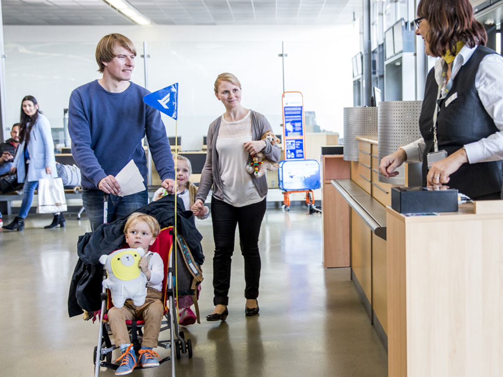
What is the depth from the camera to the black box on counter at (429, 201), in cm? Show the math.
Opposite edges: (391, 200), (457, 198)
True size parallel to the image plane ≈ 19.1 cm
Size in pixels = √((457 - 391)² + (200 - 198)²) = 66 px
Focal length ≈ 500 px
Distance = focal length · true size / size in pixels = 500 · 19.1 / 66 = 144.7 cm
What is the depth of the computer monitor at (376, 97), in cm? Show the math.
Opposite edges: (375, 86), (375, 106)
True size parallel to the image plane ≈ 15.6 cm
Size in pixels = 106 - 86 = 20 px
Distance = focal length · true size / size in pixels = 500 · 15.6 / 20 = 390.0 cm
